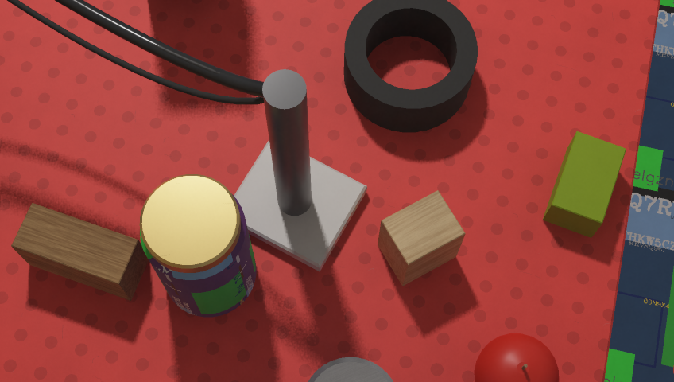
Input: Please report the distance between the lens and the jar at (199, 244).
(A) 36.3 centimetres
(B) 69.8 centimetres
Output: B
Input: ok so the spot at pixel (654, 243) and the block at (420, 237), which one is further away from the camera in this shot
(A) the spot at pixel (654, 243)
(B) the block at (420, 237)
Output: A
Input: Give me the range from the camera to the spot at pixel (484, 209).
(A) 45.6 centimetres
(B) 159.0 centimetres
(C) 24.4 centimetres
(D) 85.2 centimetres
Output: D
Input: What distance separates the spot at pixel (393, 129) from the camera?
(A) 50.8 centimetres
(B) 87.3 centimetres
(C) 150.0 centimetres
Output: B
Input: Which is closer to the camera if you compare the spot at pixel (540, 373) and the spot at pixel (659, 240)?
(A) the spot at pixel (540, 373)
(B) the spot at pixel (659, 240)
Output: A
Input: distance from camera to the spot at pixel (313, 154)?
(A) 86.8 centimetres
(B) 174.9 centimetres
Output: A
